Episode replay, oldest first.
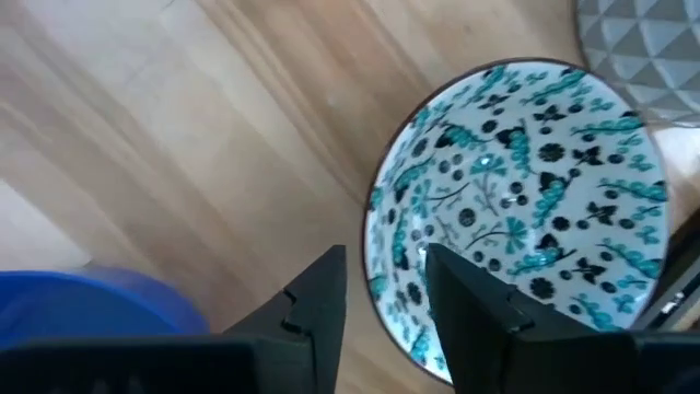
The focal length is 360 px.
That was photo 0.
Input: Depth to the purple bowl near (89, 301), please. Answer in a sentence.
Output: The distance from the camera to the purple bowl near (89, 301) is 148 mm.
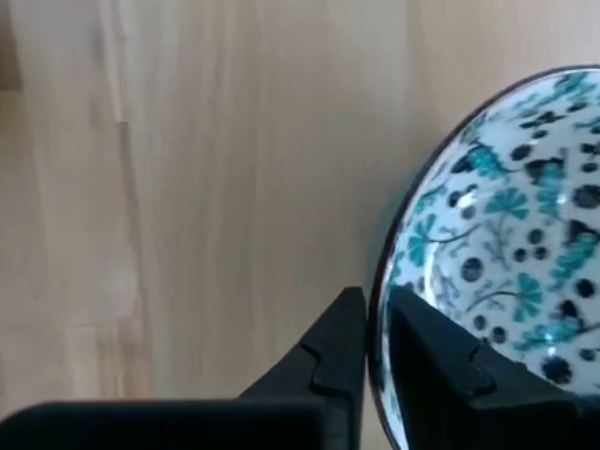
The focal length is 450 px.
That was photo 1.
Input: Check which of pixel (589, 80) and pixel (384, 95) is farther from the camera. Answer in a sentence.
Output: From the camera's viewpoint, the farther of pixel (589, 80) and pixel (384, 95) is pixel (384, 95).
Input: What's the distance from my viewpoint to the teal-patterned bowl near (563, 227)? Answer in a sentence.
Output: Looking through the camera, the teal-patterned bowl near (563, 227) is about 150 mm away.
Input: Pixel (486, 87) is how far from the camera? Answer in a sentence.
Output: Seen from the camera, pixel (486, 87) lies at a depth of 164 mm.
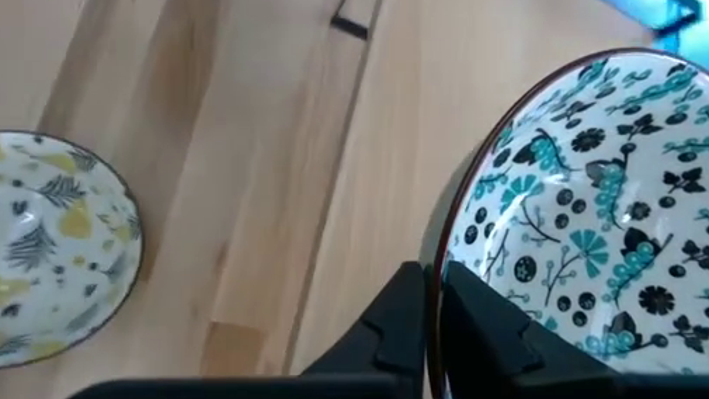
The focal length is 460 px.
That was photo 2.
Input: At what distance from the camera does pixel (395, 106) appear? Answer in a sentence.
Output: In camera coordinates, pixel (395, 106) has a depth of 229 mm.
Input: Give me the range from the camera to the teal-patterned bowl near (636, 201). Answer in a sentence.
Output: The camera's distance to the teal-patterned bowl near (636, 201) comes out to 153 mm.
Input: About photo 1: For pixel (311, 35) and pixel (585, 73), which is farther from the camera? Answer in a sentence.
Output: When pixel (311, 35) and pixel (585, 73) are compared by camera distance, the farther is pixel (311, 35).
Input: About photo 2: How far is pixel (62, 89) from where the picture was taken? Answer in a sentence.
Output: Pixel (62, 89) lies at roughly 310 mm from the camera.
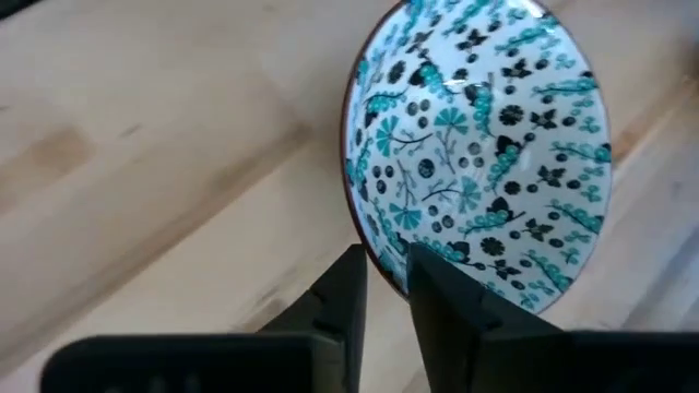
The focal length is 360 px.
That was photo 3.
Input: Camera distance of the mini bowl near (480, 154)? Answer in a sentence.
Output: The depth of the mini bowl near (480, 154) is 144 mm.
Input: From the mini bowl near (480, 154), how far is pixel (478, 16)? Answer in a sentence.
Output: The direct distance between the mini bowl near (480, 154) and pixel (478, 16) works out to 51 mm.
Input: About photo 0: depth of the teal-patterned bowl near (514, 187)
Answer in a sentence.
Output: The distance between the lens and the teal-patterned bowl near (514, 187) is 173 mm.
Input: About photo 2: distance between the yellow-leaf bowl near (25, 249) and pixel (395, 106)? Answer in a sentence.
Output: As the crow flies, the yellow-leaf bowl near (25, 249) to pixel (395, 106) is 235 mm.
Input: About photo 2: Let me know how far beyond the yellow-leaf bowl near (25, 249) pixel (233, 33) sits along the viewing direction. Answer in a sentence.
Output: Depth-wise, pixel (233, 33) exceeds the yellow-leaf bowl near (25, 249) by 73 mm.
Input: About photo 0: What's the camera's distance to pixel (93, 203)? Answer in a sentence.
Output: Pixel (93, 203) is at a depth of 147 mm.
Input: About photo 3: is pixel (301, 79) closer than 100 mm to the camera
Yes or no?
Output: No.
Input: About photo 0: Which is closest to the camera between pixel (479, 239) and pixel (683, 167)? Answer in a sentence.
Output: Weighing pixel (479, 239) against pixel (683, 167) for camera distance, the nearer is pixel (479, 239).
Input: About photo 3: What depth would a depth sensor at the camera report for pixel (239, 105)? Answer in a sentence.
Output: As far as I can tell, pixel (239, 105) is 142 mm from the camera.
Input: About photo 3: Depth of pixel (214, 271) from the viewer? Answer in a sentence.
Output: Pixel (214, 271) lies at roughly 140 mm from the camera.
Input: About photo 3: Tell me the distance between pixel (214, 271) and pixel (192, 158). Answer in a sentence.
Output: Taking depth into account, pixel (214, 271) and pixel (192, 158) are 45 mm apart.
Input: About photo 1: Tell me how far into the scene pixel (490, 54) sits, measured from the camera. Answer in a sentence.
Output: Pixel (490, 54) sits 163 mm from the camera.
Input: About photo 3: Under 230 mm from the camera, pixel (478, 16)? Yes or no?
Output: Yes.
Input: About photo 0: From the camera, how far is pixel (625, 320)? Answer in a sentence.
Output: Seen from the camera, pixel (625, 320) lies at a depth of 134 mm.
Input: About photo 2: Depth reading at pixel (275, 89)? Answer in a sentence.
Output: The depth at pixel (275, 89) is 362 mm.
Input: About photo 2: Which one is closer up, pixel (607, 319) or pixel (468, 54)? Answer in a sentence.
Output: Comparing pixel (607, 319) with pixel (468, 54), the nearer to the camera is pixel (607, 319).
